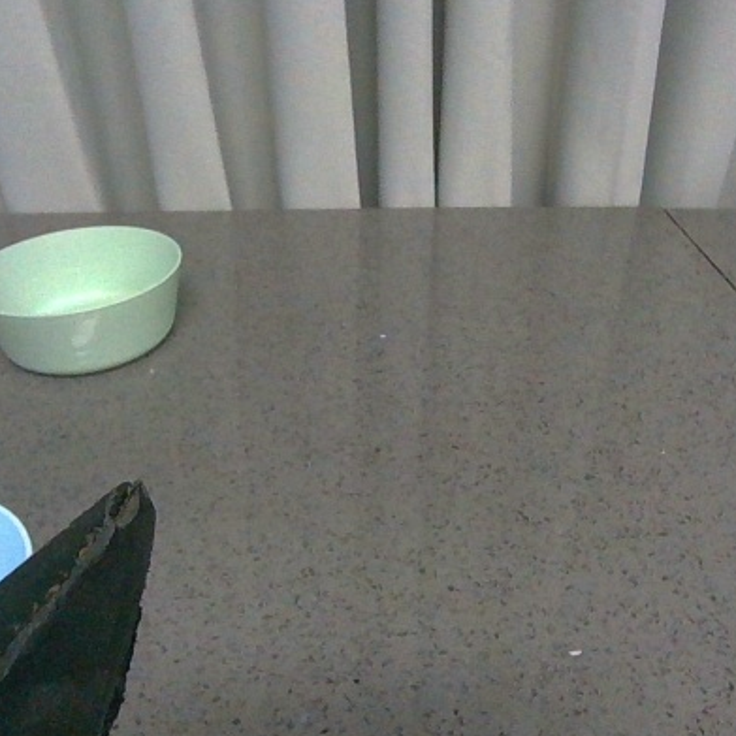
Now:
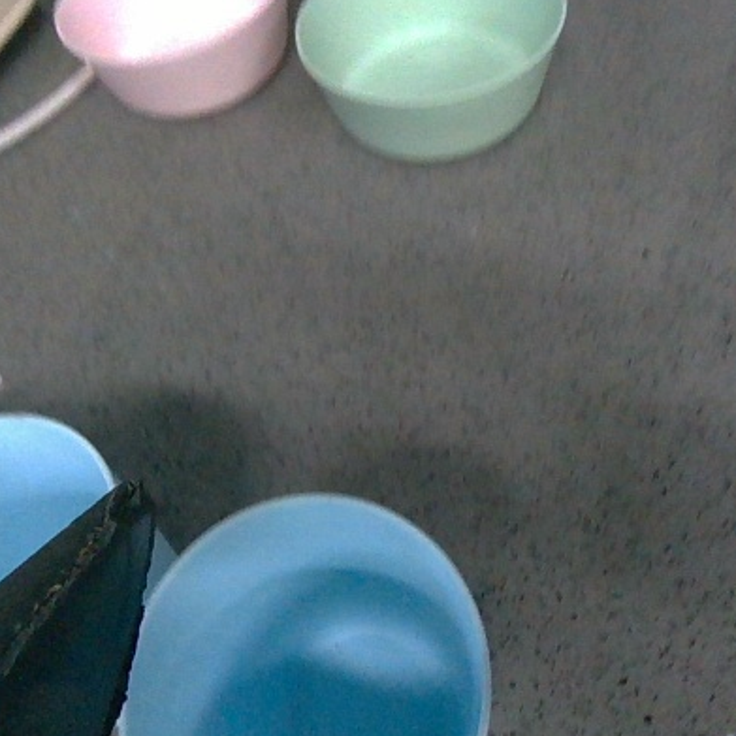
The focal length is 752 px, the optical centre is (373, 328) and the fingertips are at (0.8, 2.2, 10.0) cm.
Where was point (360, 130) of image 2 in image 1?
[21, 354]
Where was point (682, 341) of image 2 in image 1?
[274, 462]
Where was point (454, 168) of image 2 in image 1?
[102, 376]
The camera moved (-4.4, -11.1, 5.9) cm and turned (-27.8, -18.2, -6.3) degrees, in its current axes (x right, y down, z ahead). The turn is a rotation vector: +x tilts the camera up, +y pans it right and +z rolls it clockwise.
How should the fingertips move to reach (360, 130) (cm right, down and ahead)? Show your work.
Match in image 1: (21, 354)
Lens distortion: small
With the camera's turn undone = (21, 354) rotated by (27.8, 18.2, 6.3) degrees = (283, -50)
Parallax in y = -50 - 130 = -180 px
Pixels from centre = -50 - 328 = -378 px
Depth = (focal length × move down - pixels from centre × move ahead) / parallax = (752 × (-11.1) - (-378) × 5.9) / (-180) = (-8347.2 - (-2230.2)) / (-180) = -6117 / (-180) = 34.0 cm
Right of the camera = (x - centre x) × depth / focal length = (360 - 373) × 34.0 / 752 = -0.6 cm
Down from the camera = (y - centre y) × depth / focal length = (130 - 328) × 34.0 / 752 = -9.0 cm
Offset = (right, down, depth) - fingertips = (-0.6, -9.0, 34.0) - (0.8, 2.2, 10.0) = (-1.4, -11.2, 24.0) cm
Between the fingers? no
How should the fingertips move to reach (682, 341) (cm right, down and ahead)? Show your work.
Match in image 1: (274, 462)
Lens distortion: small
With the camera's turn undone = (274, 462) rotated by (27.8, 18.2, 6.3) degrees = (527, 87)
Parallax in y = 87 - 341 = -254 px
Pixels from centre = 87 - 328 = -241 px
Depth = (focal length × move down - pixels from centre × move ahead) / parallax = (752 × (-11.1) - (-241) × 5.9) / (-254) = (-8347.2 - (-1421.9)) / (-254) = -6925.3 / (-254) = 27.3 cm
Right of the camera = (x - centre x) × depth / focal length = (682 - 373) × 27.3 / 752 = 11.2 cm
Down from the camera = (y - centre y) × depth / focal length = (341 - 328) × 27.3 / 752 = 0.5 cm
Offset = (right, down, depth) - fingertips = (11.2, 0.5, 27.3) - (0.8, 2.2, 10.0) = (10.4, -1.7, 17.3) cm
Between the fingers? no
